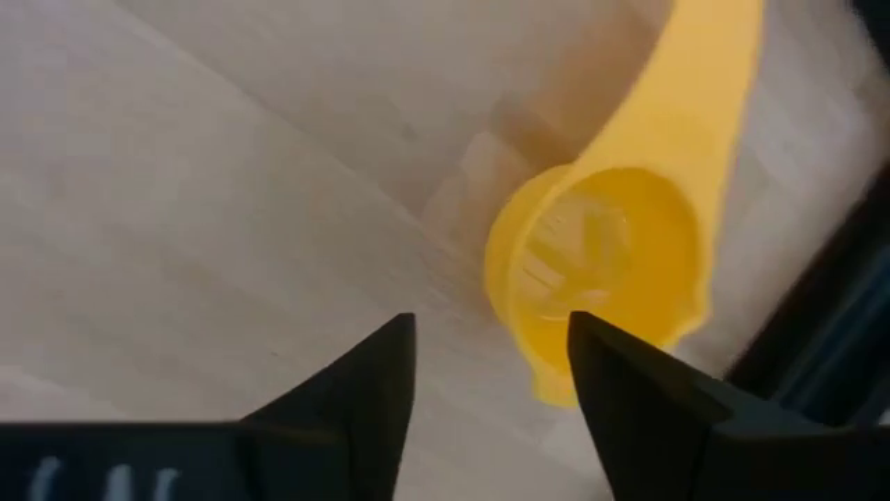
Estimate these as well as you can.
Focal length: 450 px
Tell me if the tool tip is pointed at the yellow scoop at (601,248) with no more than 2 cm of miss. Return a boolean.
False
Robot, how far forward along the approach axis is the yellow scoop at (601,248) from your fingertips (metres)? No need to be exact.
The yellow scoop at (601,248) is 0.03 m ahead.
